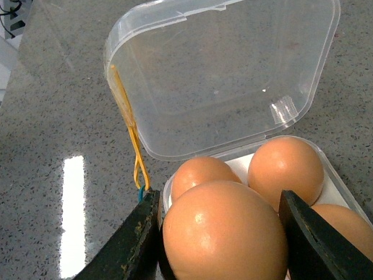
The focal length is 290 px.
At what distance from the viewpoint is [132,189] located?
0.222m

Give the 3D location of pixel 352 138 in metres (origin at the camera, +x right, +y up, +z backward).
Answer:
(0.127, 0.001, -0.217)

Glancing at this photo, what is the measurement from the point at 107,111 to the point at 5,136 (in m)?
0.108

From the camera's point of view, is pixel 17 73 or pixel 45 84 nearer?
pixel 45 84

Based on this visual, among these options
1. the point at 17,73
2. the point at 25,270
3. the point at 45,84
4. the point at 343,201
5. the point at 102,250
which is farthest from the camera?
the point at 17,73

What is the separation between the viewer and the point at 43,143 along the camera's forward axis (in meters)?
0.276

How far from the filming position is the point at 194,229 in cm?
8.0

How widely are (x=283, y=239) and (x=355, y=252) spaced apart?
1.9 centimetres

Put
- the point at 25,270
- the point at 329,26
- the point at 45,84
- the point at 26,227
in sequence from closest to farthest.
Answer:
the point at 329,26 → the point at 25,270 → the point at 26,227 → the point at 45,84

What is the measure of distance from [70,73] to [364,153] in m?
0.317

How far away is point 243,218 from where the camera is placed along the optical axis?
8.0 cm

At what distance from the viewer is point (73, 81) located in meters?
0.333

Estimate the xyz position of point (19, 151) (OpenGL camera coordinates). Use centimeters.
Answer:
(-15.9, -1.1, -27.5)

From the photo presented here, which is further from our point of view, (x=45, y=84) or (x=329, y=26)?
(x=45, y=84)

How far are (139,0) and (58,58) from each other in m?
0.162

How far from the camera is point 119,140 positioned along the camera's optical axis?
258mm

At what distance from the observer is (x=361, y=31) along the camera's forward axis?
30.1 centimetres

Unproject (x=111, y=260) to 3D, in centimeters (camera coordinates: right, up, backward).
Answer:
(-1.8, -2.8, -6.8)

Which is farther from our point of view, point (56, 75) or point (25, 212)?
point (56, 75)

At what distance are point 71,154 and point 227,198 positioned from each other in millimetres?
209

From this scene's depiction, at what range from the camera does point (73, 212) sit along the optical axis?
0.719 ft

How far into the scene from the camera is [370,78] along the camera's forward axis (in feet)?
0.830

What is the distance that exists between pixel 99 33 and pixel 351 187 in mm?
360
